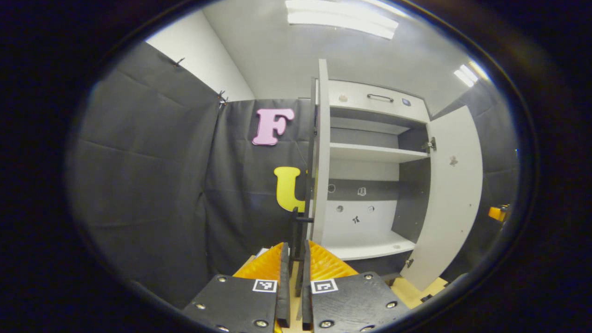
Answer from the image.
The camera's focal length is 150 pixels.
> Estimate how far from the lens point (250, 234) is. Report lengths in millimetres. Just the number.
825
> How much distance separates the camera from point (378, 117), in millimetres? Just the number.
442
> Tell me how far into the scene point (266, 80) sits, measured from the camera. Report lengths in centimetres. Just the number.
199.6
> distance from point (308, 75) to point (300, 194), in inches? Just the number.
77.5
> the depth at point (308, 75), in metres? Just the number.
1.813
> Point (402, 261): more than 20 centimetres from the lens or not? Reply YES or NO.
YES
